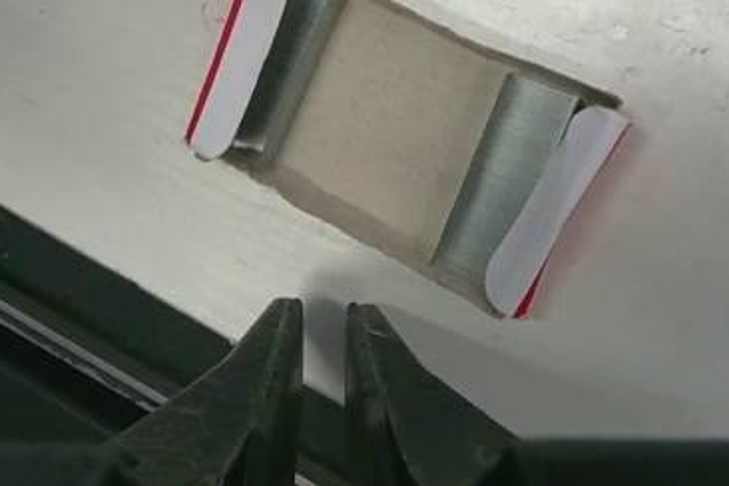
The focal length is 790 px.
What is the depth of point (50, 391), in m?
0.183
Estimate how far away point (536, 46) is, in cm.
13.1
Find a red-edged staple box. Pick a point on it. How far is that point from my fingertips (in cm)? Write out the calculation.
Where the fingertips would meet: at (323, 319), depth: about 14.9 cm
Red-edged staple box: at (443, 148), depth: about 13.8 cm
Forward = object depth - fingertip depth = 13.8 - 14.9 = -1.1 cm
Right of the fingertips: about 2.1 cm
Down from the fingertips: about -3.1 cm
Total distance = sqrt(forward^2 + right^2 + down^2) = sqrt((-1.1)^2 + 2.1^2 + (-3.1)^2) = 3.9 cm
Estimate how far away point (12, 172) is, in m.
0.172
